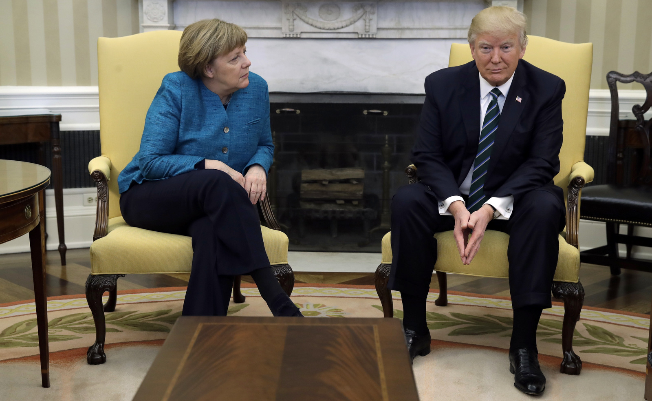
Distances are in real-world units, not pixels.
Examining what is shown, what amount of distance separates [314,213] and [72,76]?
1580 mm

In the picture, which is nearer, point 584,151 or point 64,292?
point 64,292

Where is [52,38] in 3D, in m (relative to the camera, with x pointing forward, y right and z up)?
(3.37, -1.53, 0.90)

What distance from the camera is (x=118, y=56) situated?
2275 mm

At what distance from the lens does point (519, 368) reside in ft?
5.91

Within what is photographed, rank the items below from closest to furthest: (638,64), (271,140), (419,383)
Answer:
1. (419,383)
2. (271,140)
3. (638,64)

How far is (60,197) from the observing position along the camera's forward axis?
3.10m

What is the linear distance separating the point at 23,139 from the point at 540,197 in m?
2.47

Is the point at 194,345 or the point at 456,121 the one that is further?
the point at 456,121

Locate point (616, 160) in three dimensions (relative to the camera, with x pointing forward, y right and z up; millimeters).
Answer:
(3002, 1445, 200)

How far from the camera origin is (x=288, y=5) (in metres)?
3.43

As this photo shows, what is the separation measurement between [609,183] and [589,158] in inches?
18.0

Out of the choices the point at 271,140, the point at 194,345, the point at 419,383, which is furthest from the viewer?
the point at 271,140

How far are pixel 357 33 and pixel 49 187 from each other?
1946 millimetres

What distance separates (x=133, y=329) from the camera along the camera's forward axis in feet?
7.35

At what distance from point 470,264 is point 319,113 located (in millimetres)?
1697

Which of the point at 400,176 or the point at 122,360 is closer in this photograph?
the point at 122,360

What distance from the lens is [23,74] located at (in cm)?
335

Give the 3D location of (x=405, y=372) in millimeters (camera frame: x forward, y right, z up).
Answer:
(1072, 141, -304)

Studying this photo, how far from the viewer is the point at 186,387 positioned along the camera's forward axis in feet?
3.32

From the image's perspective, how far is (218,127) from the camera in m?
2.06

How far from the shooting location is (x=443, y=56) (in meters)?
3.45

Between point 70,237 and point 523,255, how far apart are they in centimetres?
268
